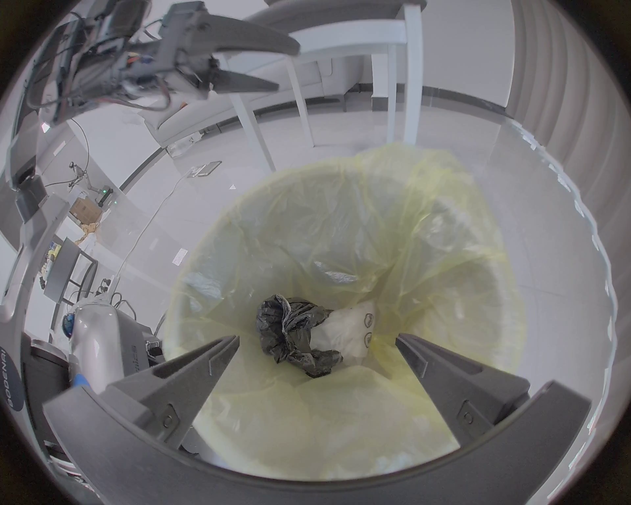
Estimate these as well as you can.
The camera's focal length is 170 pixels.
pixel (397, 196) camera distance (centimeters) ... 13
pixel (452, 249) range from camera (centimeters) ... 11
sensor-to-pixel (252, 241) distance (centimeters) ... 15
